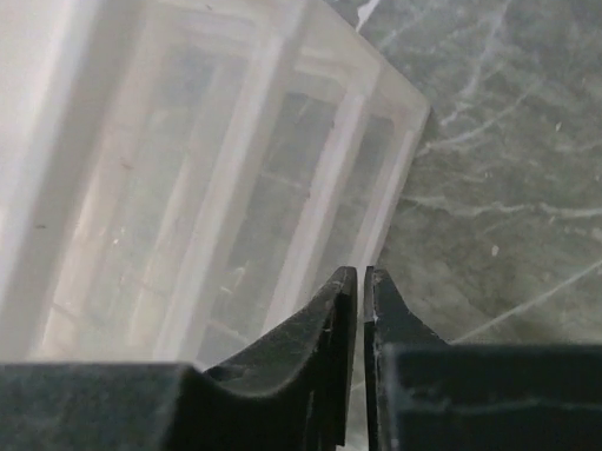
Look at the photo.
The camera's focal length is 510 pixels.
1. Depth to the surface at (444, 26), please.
300 mm
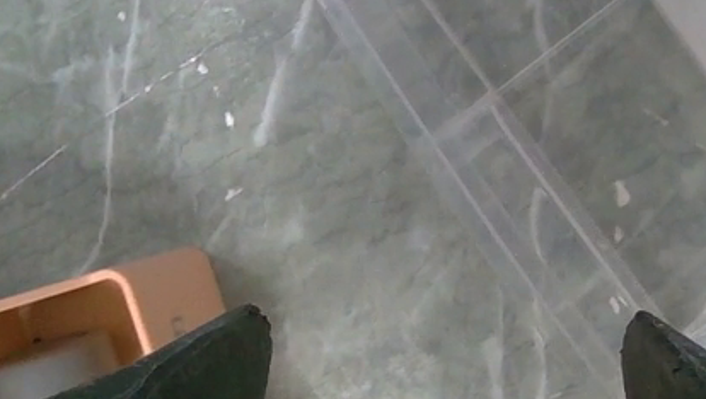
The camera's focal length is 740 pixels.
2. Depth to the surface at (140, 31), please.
221 mm
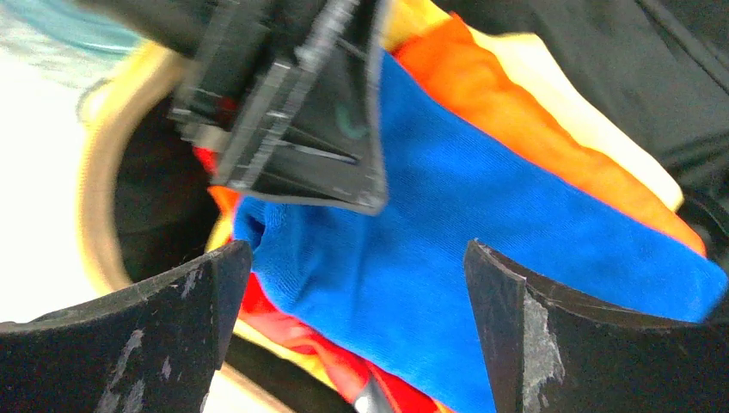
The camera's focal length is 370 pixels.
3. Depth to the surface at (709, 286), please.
233 mm
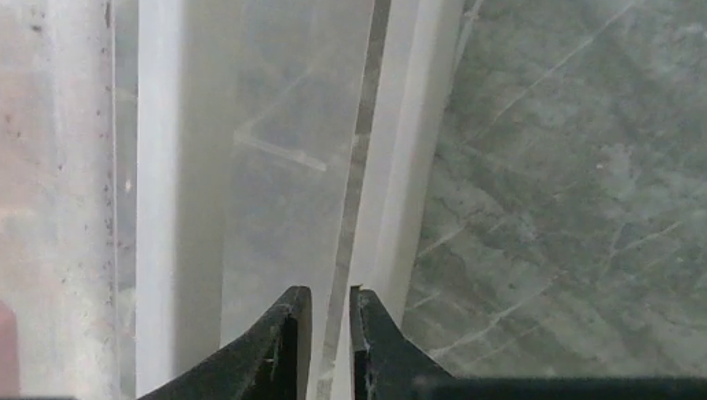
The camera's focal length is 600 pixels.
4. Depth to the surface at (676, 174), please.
115 mm
